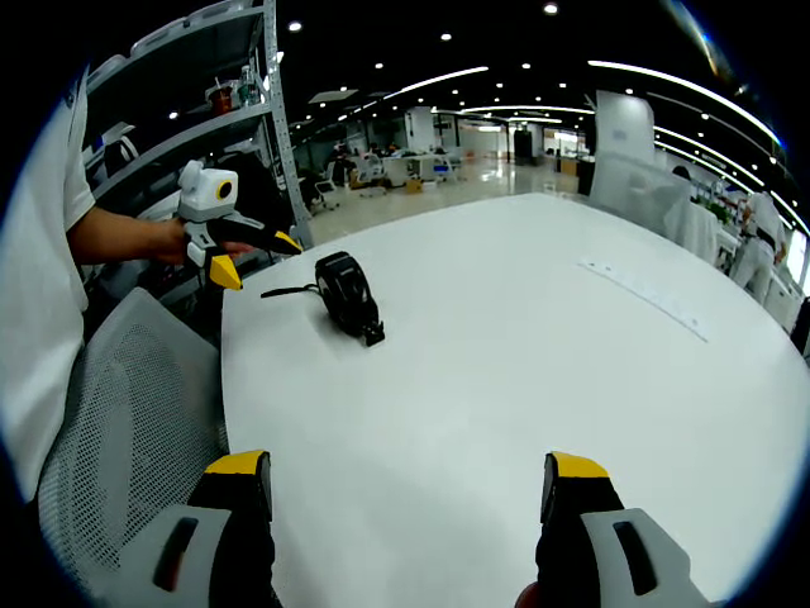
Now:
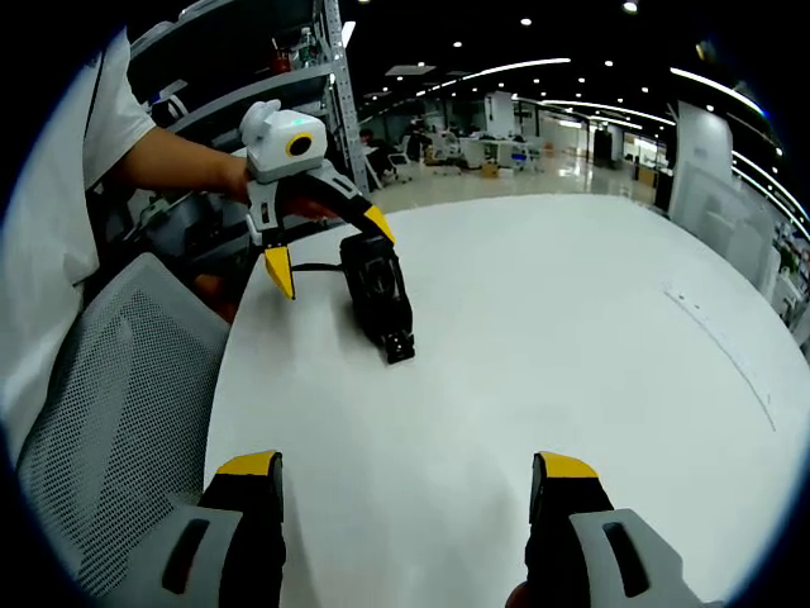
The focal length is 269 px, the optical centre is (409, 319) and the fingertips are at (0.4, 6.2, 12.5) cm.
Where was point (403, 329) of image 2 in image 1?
[373, 320]
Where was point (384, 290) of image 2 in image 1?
[358, 292]
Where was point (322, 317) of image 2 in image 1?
[303, 327]
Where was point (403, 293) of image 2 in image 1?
[369, 295]
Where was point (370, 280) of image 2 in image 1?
[346, 286]
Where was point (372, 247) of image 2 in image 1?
[346, 262]
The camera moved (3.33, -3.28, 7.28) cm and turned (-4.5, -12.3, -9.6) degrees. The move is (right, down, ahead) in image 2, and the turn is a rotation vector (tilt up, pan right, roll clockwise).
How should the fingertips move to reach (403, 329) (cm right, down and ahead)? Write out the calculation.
In image 1: (373, 320)
Lens distortion: small
Without the rotation = (373, 320) rotated by (4.5, 12.3, 9.6) degrees = (433, 298)
Shift in y = 298 − 329 = -31 px
Pixels from centre = 298 − 319 = -21 px
Depth = (focal length × move down − pixels from centre × move ahead) ÷ shift = (269 × (-3.28) − (-21) × 7.28) ÷ (-31) = (-882.32 − (-152.88)) ÷ (-31) = -729.44 ÷ (-31) = 23.5 cm
Right of the camera = (x − centre x) × depth ÷ focal length = (403 − 409) × 23.5 ÷ 269 = -0.5 cm
Down from the camera = (y − centre y) × depth ÷ focal length = (329 − 319) × 23.5 ÷ 269 = 0.9 cm
Offset = (right, down, depth) − fingertips = (-0.5, 0.9, 23.5) − (0.4, 6.2, 12.5) = (-0.9, -5.3, 11.0) cm
Would the fingertips close on that exact spot? no
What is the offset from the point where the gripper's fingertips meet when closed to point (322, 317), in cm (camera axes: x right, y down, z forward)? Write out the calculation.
In image 1: (303, 327)
Lens distortion: too large to triangulate
Depth ≈ 29.2 cm
Right of the camera ≈ -9.8 cm
Down from the camera ≈ -0.3 cm
Offset = (right, down, depth) − fingertips = (-9.8, -0.3, 29.2) − (0.4, 6.2, 12.5) = (-10.2, -6.5, 16.7) cm
Would the fingertips close on that exact spot? no
